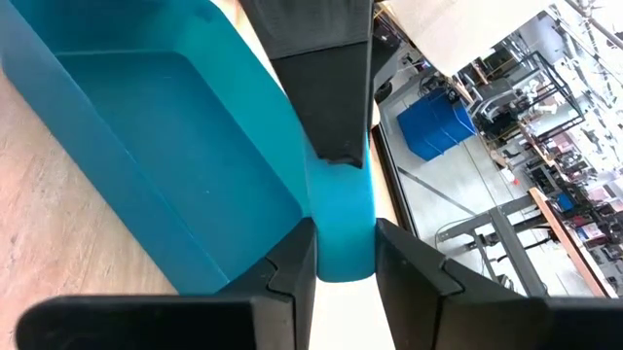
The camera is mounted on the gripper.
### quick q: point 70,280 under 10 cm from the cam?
No.

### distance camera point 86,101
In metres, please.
About 0.174 m.

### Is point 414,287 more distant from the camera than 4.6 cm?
Yes.

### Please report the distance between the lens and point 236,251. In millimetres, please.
About 272 mm.

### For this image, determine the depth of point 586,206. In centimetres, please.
About 223.9 cm.

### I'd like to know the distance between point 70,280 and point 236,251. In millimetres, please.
About 116 mm.

